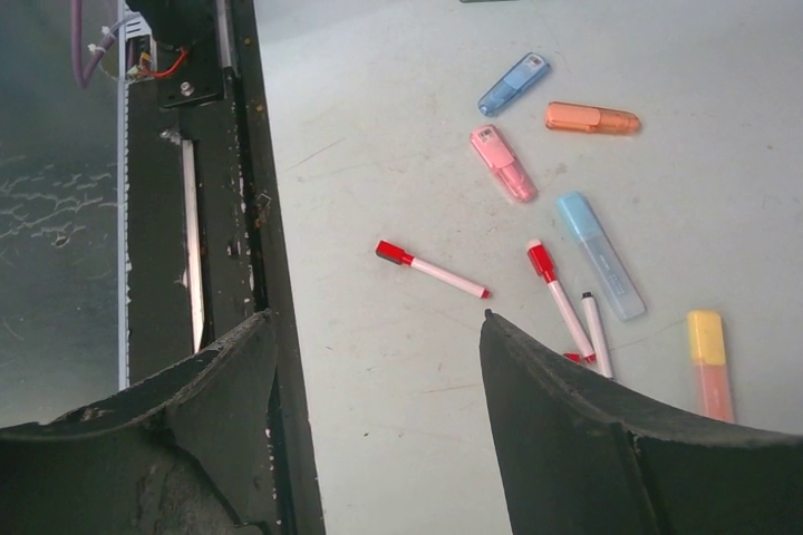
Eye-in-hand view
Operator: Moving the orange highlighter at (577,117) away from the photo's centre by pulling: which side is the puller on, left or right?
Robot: right
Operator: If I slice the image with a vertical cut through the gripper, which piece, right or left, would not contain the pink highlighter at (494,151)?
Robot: left
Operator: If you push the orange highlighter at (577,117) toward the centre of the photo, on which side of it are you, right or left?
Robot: right
